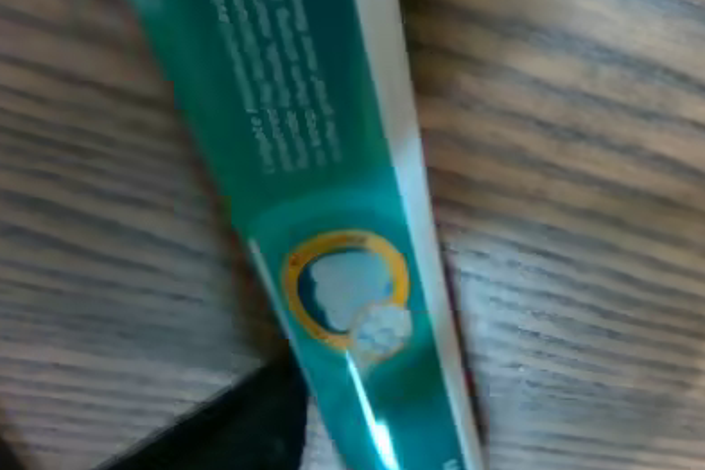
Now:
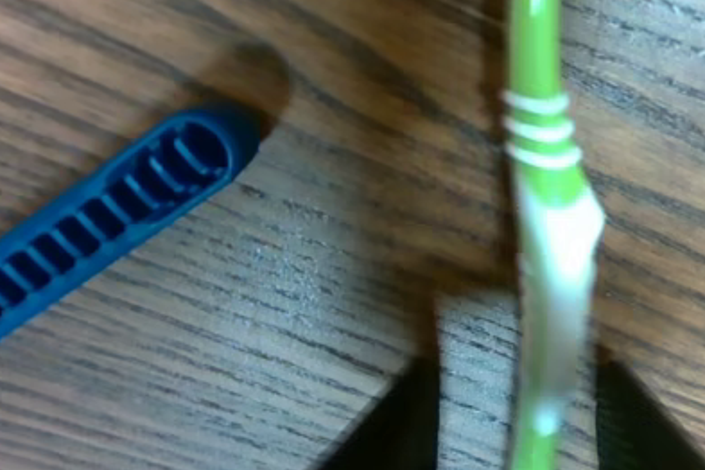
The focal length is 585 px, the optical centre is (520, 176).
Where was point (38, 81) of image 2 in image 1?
out of view
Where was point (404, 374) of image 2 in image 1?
on the gripper
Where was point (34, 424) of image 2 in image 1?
out of view
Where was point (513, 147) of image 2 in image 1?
out of view
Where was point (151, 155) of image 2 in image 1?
out of view
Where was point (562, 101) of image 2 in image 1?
out of view
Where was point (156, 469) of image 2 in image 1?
out of view
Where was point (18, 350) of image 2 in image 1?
out of view
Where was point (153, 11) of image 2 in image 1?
out of view
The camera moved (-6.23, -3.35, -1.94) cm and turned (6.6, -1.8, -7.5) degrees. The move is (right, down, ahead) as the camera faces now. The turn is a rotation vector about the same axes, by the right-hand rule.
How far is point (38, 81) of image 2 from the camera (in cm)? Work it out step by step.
In image 1: out of view, so can't triangulate
Estimated depth ≈ 7.7 cm
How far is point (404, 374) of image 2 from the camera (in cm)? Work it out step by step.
In image 1: it moves with the camera, so can't triangulate
Estimated depth ≈ 8.3 cm
